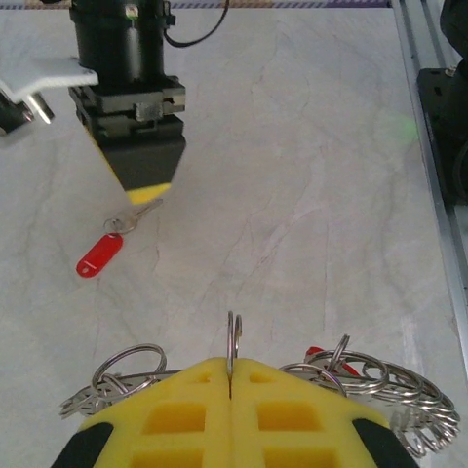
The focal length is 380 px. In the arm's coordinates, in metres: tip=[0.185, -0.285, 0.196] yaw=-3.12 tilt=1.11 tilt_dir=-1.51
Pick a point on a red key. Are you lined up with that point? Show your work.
Red key: pixel (108, 246)
Spot straight below the gripper: (254, 467)
Error right in the picture ≈ -0.117 m
Error up in the picture ≈ 0.167 m
Picture right, in the arm's axes = (cos(yaw), sin(yaw)) = (cos(-3.12), sin(-3.12)) = (-1.000, -0.022)
Picture up, in the arm's axes = (-sin(yaw), cos(yaw)) = (0.022, -1.000)
Move = error right × picture right + error up × picture up = -0.117 × (-1.000, -0.022) + 0.167 × (0.022, -1.000) = (0.121, -0.164) m
New position = tip + move = (0.185, -0.285) + (0.121, -0.164) = (0.306, -0.449) m
Distance to move = √(0.121² + (-0.164)²) = 0.204 m
Lined up (within 0.02 m)? 0.204 ≥ 0.02, so no
